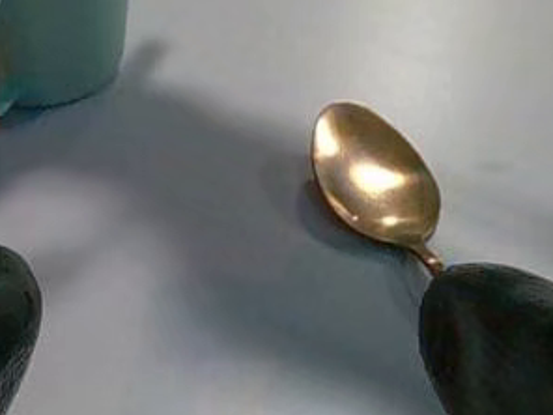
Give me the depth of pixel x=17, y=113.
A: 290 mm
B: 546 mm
A
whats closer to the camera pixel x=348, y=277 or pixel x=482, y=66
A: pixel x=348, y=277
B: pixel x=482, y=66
A
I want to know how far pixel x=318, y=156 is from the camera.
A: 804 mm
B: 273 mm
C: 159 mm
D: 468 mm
B
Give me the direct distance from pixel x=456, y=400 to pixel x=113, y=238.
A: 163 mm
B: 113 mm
A
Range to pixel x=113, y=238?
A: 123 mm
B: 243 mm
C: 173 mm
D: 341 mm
B
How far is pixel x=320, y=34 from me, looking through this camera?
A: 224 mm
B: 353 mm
B
